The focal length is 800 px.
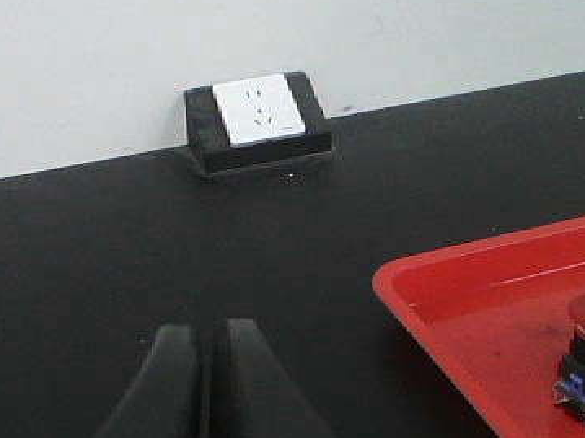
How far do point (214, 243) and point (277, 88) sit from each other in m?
0.252

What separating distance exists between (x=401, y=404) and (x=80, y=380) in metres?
0.225

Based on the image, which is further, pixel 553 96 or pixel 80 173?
pixel 553 96

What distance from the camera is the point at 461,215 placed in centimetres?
76.4

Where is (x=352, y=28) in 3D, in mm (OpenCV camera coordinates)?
(71, -226, 953)

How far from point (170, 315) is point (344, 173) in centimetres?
29.0

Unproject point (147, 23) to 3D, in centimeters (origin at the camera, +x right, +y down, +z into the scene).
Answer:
(-15.8, -21.5, 86.4)

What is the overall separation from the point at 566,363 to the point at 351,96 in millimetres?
544

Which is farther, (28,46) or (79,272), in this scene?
(28,46)

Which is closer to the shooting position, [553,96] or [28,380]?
[28,380]

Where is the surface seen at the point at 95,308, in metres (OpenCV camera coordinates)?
(-0.161, 0.074, 0.652)

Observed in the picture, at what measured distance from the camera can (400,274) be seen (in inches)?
24.51

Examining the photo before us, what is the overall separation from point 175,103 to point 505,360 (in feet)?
1.634

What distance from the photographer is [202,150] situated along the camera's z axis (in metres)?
0.861

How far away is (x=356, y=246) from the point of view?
72.3 centimetres

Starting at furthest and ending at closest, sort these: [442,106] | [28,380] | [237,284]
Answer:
1. [442,106]
2. [237,284]
3. [28,380]

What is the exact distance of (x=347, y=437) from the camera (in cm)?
51.3

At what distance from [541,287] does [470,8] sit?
0.462 meters

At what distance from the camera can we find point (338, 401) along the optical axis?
542mm

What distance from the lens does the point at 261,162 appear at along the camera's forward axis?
879mm

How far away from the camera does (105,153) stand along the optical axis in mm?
915

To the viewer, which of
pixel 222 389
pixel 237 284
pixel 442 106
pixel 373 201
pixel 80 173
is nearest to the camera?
pixel 222 389

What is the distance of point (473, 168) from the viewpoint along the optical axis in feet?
2.798
